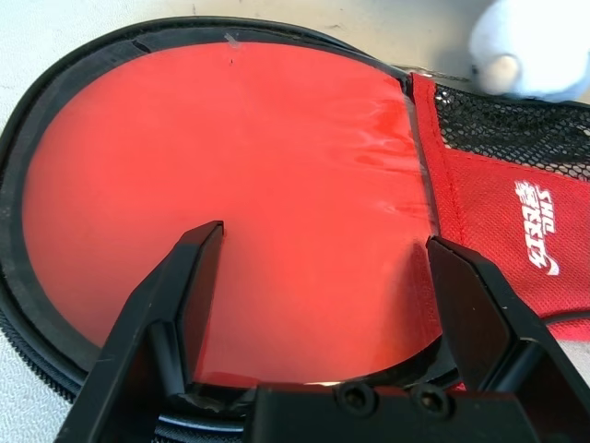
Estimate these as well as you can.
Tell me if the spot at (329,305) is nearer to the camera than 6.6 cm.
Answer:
No.
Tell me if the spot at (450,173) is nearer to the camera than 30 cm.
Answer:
Yes.
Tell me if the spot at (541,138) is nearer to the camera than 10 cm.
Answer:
No.
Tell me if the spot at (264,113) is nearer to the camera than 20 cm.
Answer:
Yes.
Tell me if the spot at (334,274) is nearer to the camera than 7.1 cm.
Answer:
No.
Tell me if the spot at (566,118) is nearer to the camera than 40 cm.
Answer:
Yes.
